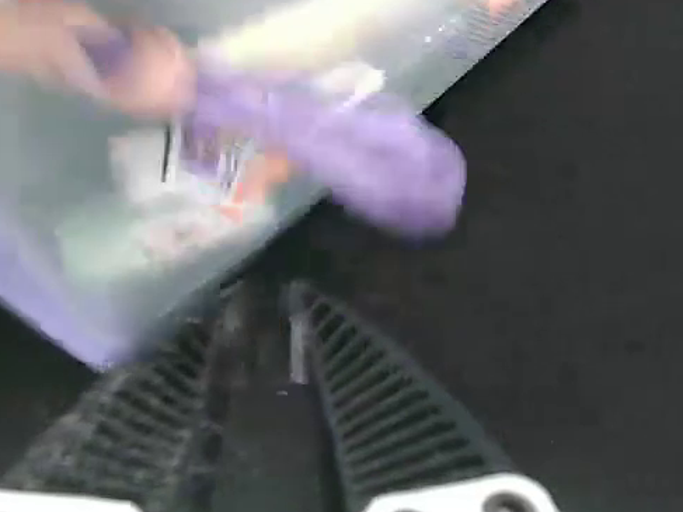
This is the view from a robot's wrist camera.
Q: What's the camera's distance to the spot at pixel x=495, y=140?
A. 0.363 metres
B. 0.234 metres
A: B. 0.234 metres
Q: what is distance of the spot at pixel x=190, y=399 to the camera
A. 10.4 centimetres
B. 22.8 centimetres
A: A. 10.4 centimetres
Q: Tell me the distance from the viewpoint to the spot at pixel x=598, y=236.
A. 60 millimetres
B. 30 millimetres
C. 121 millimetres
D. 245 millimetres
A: D. 245 millimetres
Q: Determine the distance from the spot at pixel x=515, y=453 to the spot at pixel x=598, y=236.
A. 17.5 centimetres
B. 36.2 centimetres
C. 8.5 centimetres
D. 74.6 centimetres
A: C. 8.5 centimetres
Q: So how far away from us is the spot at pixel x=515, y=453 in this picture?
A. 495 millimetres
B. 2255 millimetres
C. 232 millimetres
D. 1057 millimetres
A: C. 232 millimetres
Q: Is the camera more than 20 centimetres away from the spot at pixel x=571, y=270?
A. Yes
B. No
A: A. Yes
